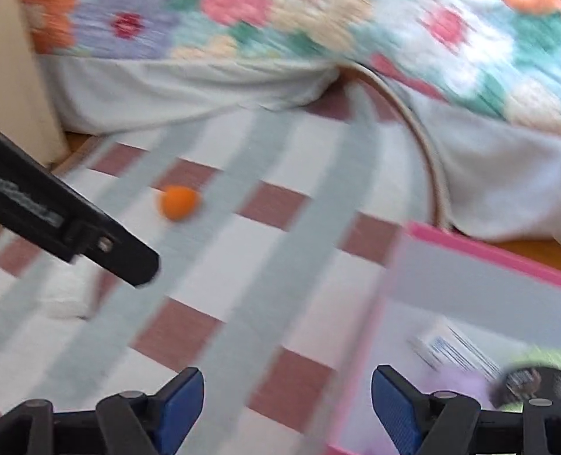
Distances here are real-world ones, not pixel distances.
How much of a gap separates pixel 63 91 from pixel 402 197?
0.552m

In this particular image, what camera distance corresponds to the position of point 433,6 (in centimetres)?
39.4

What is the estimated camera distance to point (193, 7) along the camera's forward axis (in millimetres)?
571

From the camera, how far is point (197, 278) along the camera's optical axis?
456mm

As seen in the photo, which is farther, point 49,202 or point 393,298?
point 393,298

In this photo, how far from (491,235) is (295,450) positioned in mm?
336

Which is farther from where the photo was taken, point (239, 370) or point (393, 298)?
point (393, 298)

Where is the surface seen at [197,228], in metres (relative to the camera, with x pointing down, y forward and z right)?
(0.001, 0.508, -0.098)

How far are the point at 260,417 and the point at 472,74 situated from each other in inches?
15.39

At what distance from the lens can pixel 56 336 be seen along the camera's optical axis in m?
0.405

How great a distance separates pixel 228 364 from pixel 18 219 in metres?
0.308

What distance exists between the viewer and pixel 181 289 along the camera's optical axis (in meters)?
0.446

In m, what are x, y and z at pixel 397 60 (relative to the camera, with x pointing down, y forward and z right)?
(-0.187, 0.442, 0.126)

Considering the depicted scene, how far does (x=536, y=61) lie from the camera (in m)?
0.348

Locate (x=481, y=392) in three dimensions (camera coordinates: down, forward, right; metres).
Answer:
(0.140, 0.331, 0.177)

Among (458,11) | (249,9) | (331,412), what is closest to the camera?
(331,412)

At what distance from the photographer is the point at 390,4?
0.402 m

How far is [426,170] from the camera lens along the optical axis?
48.1 centimetres

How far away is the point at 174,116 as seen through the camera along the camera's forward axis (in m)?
0.649

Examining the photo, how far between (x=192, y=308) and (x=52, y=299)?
152mm

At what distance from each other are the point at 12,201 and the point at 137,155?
0.552m

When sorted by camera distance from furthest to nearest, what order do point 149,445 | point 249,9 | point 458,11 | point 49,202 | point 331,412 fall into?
point 249,9, point 458,11, point 331,412, point 49,202, point 149,445

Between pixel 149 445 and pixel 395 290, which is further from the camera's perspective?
pixel 395 290
